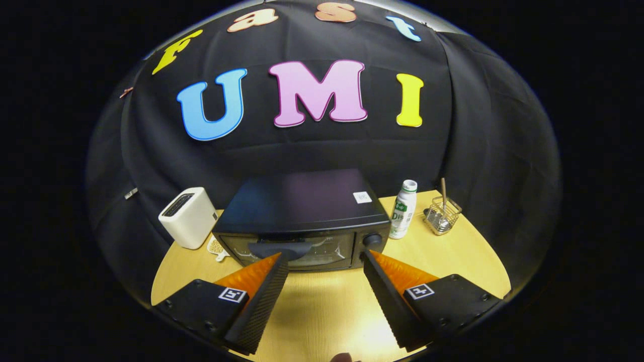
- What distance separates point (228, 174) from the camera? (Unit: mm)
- 641 millimetres
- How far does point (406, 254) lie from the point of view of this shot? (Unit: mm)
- 366 millimetres
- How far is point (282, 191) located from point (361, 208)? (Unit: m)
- 0.172 metres
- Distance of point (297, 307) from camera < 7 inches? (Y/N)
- N
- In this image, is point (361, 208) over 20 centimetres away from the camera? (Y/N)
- Y
